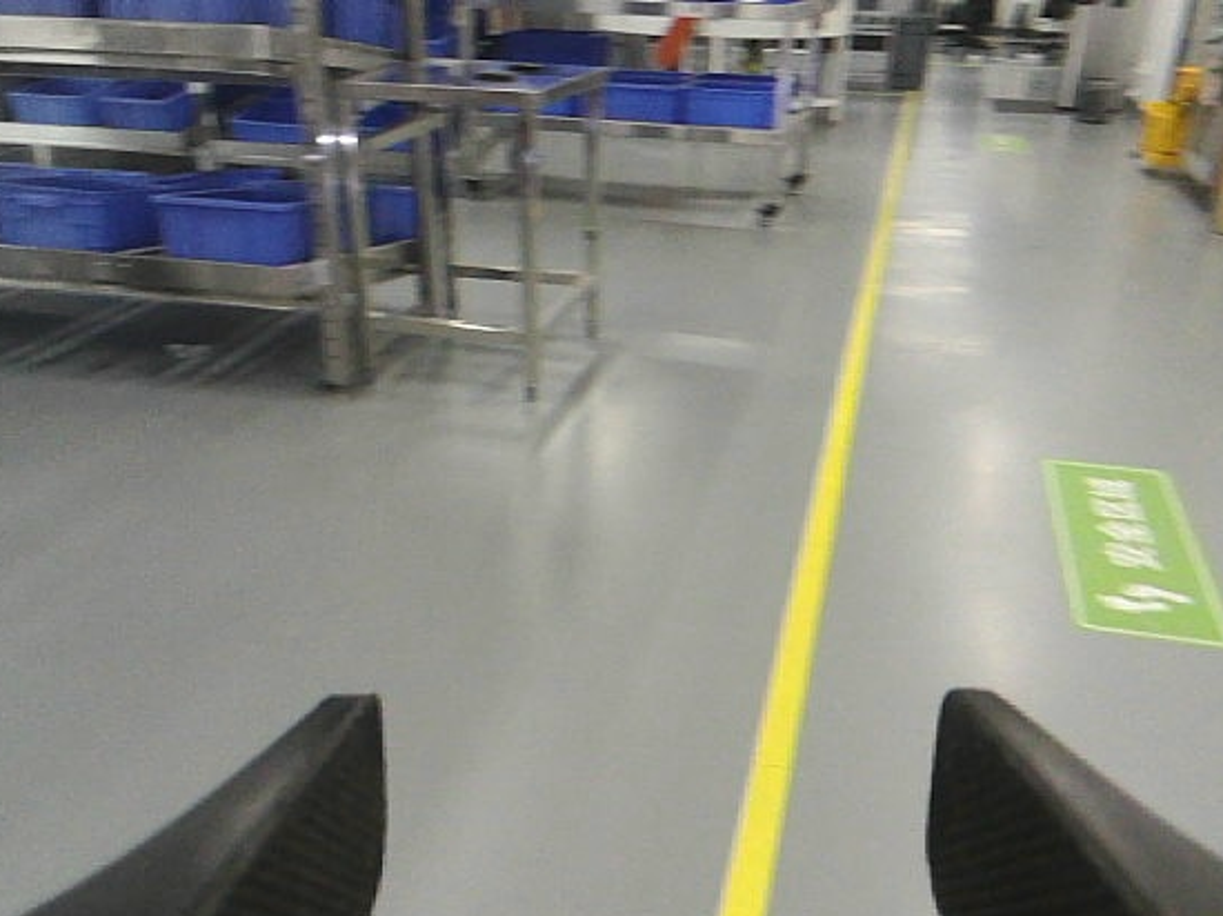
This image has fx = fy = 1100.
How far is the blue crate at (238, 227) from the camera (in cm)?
274.6
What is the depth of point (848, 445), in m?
2.773
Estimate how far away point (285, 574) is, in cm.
215.0
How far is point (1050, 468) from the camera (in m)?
2.683
